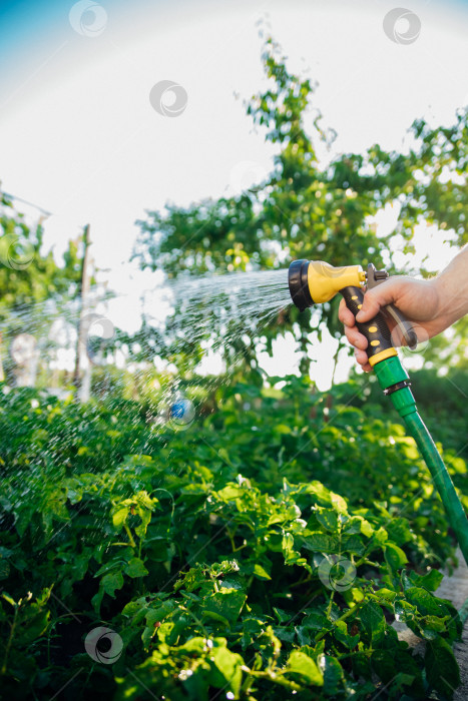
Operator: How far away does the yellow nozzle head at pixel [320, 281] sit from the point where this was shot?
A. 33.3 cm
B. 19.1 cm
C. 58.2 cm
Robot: C.
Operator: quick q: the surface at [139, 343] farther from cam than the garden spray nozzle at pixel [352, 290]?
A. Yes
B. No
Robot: A.
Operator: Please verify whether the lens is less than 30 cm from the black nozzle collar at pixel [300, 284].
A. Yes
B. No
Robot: B.
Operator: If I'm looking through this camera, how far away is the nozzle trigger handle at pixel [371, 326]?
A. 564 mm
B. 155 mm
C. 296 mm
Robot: A.
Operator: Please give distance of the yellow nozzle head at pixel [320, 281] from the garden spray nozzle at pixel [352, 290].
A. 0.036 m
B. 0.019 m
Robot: A.
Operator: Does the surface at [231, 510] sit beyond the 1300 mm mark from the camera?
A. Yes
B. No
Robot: B.
